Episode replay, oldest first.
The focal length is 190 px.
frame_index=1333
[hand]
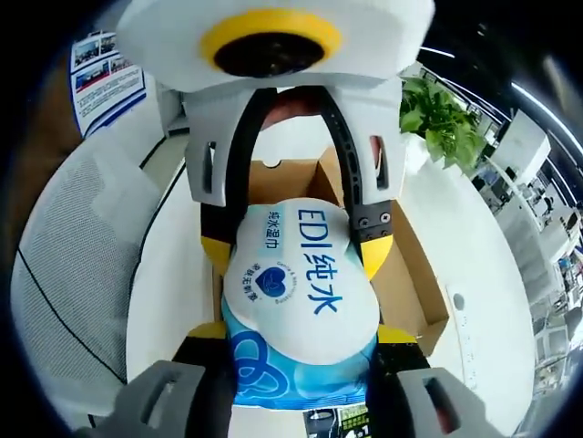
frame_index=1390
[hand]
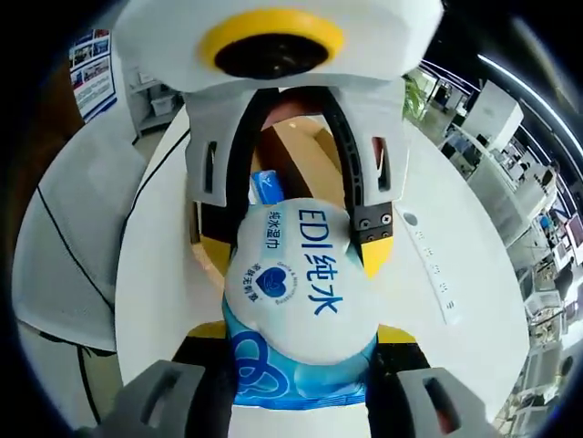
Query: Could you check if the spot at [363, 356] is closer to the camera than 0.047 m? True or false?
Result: False
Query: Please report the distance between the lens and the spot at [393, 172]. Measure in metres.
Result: 0.079 m
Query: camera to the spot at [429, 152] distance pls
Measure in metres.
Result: 0.672 m
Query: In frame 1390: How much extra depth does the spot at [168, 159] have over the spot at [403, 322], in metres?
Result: 0.103 m
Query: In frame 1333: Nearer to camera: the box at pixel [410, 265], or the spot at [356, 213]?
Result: The spot at [356, 213]
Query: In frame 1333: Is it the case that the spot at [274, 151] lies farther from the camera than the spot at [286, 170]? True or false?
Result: True
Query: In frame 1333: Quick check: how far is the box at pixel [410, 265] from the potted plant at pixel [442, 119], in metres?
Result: 0.399 m
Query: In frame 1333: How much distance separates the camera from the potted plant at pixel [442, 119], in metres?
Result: 0.330 m
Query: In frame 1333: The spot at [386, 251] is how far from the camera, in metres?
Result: 0.104 m
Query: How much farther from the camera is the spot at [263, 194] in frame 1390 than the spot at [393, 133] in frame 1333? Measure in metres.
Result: 0.200 m
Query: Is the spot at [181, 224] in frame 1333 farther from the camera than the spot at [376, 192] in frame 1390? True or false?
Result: True
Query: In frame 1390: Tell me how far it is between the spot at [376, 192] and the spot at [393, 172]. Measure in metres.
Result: 0.013 m
